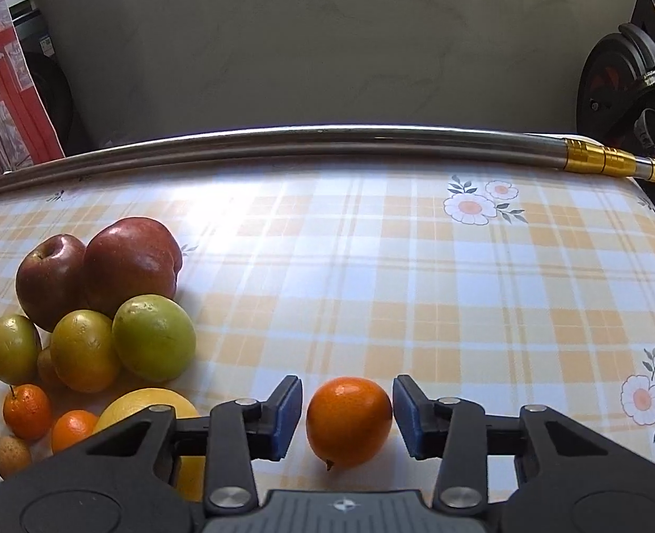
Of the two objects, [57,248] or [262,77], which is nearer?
[57,248]

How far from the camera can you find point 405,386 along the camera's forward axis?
121mm

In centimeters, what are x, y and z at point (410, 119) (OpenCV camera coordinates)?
(28.3, -51.2, 127.9)

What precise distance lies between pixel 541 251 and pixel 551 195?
0.235 ft

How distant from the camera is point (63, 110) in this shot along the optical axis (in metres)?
1.260

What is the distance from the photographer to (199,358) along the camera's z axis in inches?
8.26

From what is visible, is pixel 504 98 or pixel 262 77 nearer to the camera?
pixel 504 98

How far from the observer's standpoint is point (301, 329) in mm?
216

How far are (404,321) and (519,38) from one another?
1212 millimetres

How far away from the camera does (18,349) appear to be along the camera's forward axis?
188 mm

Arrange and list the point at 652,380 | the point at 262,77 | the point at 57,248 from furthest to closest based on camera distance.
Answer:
the point at 262,77 > the point at 57,248 > the point at 652,380

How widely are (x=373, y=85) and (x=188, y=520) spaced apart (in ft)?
4.425

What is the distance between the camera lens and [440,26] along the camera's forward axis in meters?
1.028

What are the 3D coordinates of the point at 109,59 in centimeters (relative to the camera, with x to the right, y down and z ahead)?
(-88.1, -83.9, 124.6)

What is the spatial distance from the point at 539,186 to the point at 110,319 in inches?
12.81

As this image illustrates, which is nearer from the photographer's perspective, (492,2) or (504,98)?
(492,2)

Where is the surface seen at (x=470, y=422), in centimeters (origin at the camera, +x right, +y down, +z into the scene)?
(3.3, 3.5, 8.0)

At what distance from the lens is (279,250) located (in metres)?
0.264

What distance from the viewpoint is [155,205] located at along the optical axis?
0.330 meters

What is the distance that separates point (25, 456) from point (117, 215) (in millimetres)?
235

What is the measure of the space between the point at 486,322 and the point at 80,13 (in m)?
1.752

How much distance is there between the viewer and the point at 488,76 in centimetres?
110.3

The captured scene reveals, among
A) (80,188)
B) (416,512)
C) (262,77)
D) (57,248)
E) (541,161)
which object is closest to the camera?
(416,512)
